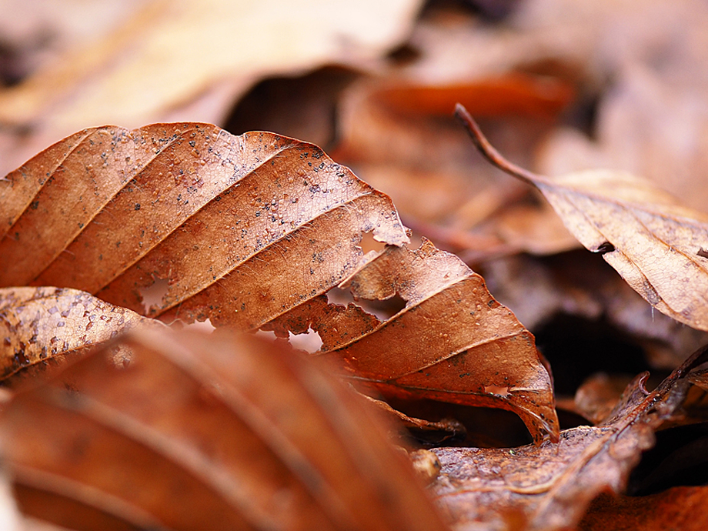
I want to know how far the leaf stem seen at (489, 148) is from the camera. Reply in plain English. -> Close to 107mm.
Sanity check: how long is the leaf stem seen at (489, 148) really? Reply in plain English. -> Probably 13mm.
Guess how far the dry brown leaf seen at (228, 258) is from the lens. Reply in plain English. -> The depth is 91mm.
